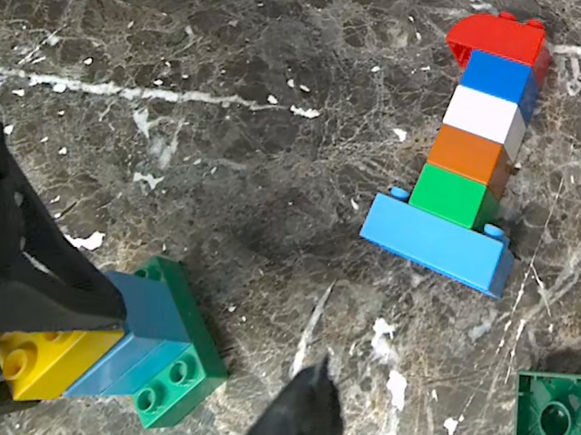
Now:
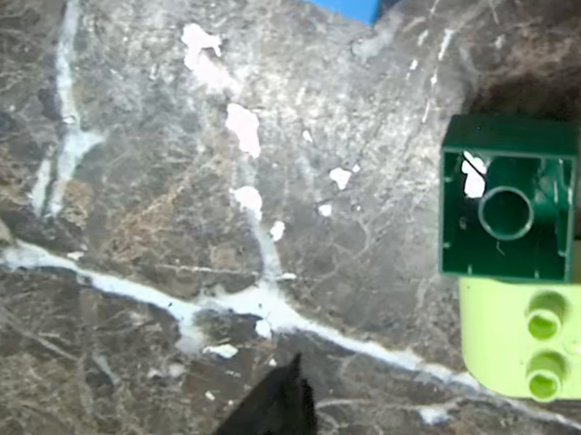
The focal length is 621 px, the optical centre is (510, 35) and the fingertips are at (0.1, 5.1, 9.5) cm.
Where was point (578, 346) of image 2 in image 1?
out of view
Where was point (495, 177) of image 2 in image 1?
[548, 393]
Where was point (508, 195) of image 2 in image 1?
[555, 408]
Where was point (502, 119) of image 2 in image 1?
[552, 372]
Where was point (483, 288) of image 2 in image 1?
out of view
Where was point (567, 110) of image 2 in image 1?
out of view
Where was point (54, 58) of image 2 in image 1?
[299, 340]
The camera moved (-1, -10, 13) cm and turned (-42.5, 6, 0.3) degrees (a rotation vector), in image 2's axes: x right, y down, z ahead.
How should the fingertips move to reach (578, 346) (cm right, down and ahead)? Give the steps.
Same point in image 1: out of view, so can't triangulate
Depth ≈ 15.6 cm
Right of the camera ≈ 1.7 cm
Down from the camera ≈ 7.3 cm
From the fingertips = (right, down, depth) - fingertips = (1.7, 7.3, 15.6) - (0.1, 5.1, 9.5) = (1.6, 2.2, 6.1) cm
Between the fingers? no
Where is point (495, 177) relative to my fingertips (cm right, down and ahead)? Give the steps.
Same point in image 1: (548, 393)
Lens distortion: small, but non-square pixels can throw off triangulation
Depth ≈ 14.7 cm
Right of the camera ≈ -0.4 cm
Down from the camera ≈ 3.1 cm
From the fingertips = (right, down, depth) - fingertips = (-0.4, 3.1, 14.7) - (0.1, 5.1, 9.5) = (-0.5, -2.0, 5.2) cm
Between the fingers? no
